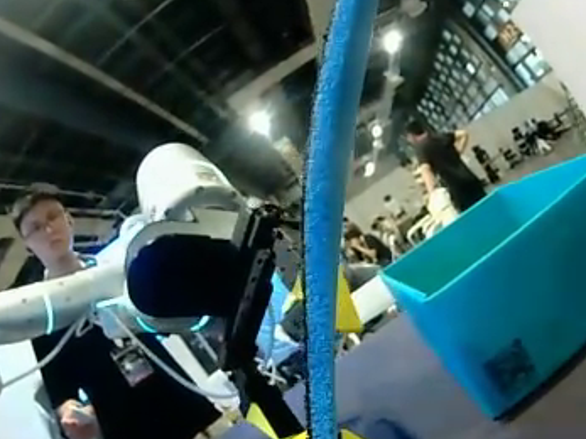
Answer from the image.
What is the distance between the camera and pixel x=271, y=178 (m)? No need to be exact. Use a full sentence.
Relative to the camera, pixel x=271, y=178 sits at a depth of 7.6m.
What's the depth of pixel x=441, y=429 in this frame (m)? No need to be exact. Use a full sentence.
The camera sees pixel x=441, y=429 at a depth of 0.3m.
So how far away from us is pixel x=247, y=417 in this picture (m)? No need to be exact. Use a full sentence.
Looking through the camera, pixel x=247, y=417 is about 0.2m away.
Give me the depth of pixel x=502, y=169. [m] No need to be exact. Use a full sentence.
Pixel x=502, y=169 appears at a camera distance of 6.4m.
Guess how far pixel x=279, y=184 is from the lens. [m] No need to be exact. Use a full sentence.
From the lens, pixel x=279, y=184 is about 7.6m away.
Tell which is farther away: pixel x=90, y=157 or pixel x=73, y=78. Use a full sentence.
When pixel x=90, y=157 and pixel x=73, y=78 are compared by camera distance, the farther is pixel x=90, y=157.
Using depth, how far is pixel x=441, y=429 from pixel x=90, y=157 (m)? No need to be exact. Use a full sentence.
The Euclidean distance from pixel x=441, y=429 to pixel x=90, y=157 measures 6.8m.
